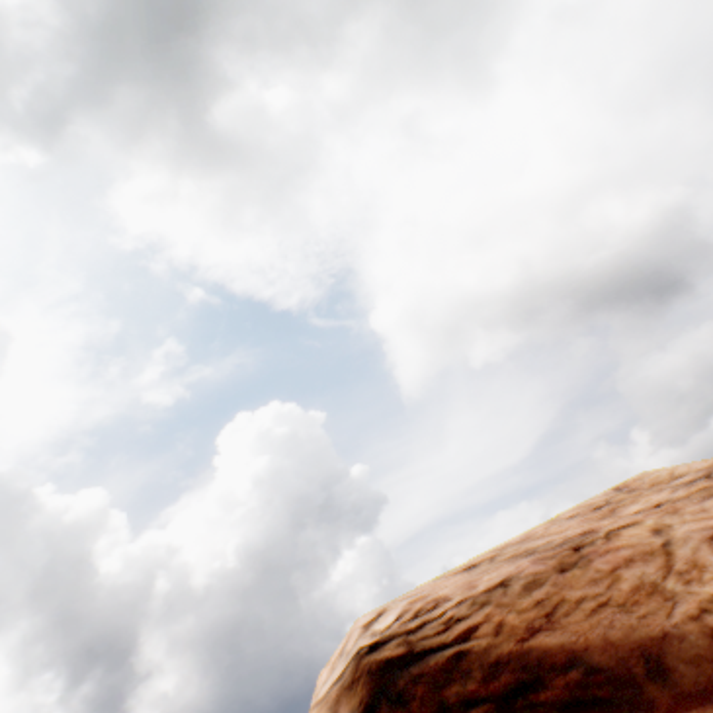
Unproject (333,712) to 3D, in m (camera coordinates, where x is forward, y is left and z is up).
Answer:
(6.31, 0.22, -3.40)

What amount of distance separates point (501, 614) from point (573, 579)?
1.08m

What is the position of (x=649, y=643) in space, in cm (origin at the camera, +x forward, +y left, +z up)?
(585, -264, -257)

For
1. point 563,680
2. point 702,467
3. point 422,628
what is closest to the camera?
point 563,680

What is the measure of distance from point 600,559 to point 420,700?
299 cm

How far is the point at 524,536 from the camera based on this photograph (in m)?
11.2

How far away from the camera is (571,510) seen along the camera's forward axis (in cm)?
1203

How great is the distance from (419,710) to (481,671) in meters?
0.66

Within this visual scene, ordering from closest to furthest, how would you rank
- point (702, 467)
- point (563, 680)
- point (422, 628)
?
1. point (563, 680)
2. point (422, 628)
3. point (702, 467)

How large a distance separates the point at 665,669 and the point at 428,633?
2181mm

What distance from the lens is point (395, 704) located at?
5.97 metres

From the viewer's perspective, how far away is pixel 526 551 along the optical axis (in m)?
9.05

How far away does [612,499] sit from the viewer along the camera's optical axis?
38.6ft

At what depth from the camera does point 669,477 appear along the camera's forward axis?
1183 cm

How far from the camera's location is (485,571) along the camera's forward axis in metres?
8.45

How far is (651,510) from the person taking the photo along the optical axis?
31.4 ft

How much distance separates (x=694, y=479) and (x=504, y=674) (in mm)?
6606

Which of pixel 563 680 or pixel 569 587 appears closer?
pixel 563 680

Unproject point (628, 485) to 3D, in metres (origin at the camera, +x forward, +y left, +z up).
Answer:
(12.61, -5.38, -2.53)

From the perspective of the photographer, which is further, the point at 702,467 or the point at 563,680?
the point at 702,467

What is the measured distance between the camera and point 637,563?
7.37 m

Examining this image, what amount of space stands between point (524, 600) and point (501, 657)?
1047 millimetres
